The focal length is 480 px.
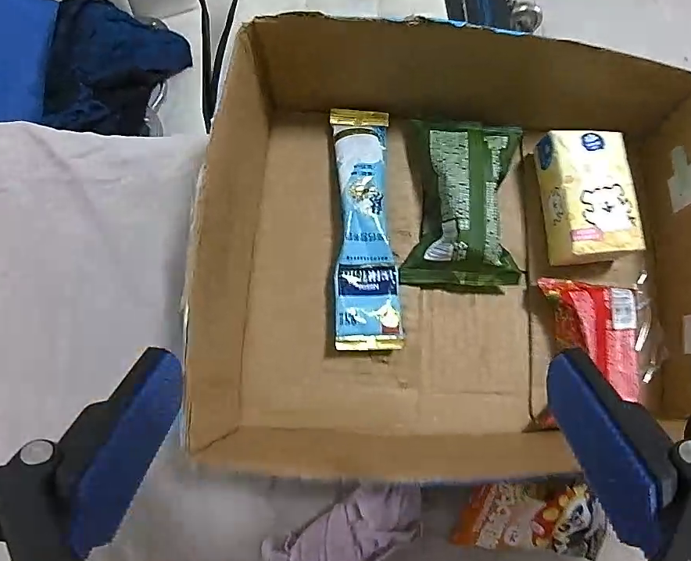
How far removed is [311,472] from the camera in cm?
21.1

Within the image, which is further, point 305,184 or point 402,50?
point 305,184

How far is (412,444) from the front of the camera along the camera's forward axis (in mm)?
276

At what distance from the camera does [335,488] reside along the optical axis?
0.293 metres

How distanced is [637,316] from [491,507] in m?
0.175

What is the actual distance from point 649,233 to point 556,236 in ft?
0.324

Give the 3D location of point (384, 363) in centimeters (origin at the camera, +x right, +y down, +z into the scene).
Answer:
(2.5, 5.5, 31.3)

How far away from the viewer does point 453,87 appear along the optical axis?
30.2 cm

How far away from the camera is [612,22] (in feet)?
4.012

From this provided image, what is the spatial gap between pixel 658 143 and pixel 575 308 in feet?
0.522

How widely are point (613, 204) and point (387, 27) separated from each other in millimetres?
186

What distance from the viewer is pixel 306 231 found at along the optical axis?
1.078 ft

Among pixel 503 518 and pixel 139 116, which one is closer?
pixel 503 518

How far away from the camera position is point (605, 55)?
0.250 m

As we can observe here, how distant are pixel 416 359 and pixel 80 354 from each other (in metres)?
0.234

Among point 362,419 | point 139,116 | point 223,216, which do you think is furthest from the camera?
point 139,116

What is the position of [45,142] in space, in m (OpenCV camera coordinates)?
(-0.258, -0.108, 0.342)

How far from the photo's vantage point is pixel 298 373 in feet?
1.014

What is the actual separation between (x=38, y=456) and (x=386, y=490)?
10.14 inches

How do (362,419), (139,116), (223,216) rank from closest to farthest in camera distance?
(223,216) → (362,419) → (139,116)

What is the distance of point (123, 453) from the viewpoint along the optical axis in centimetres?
8.2

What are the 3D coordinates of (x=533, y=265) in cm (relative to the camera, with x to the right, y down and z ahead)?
(13.3, -0.8, 32.5)
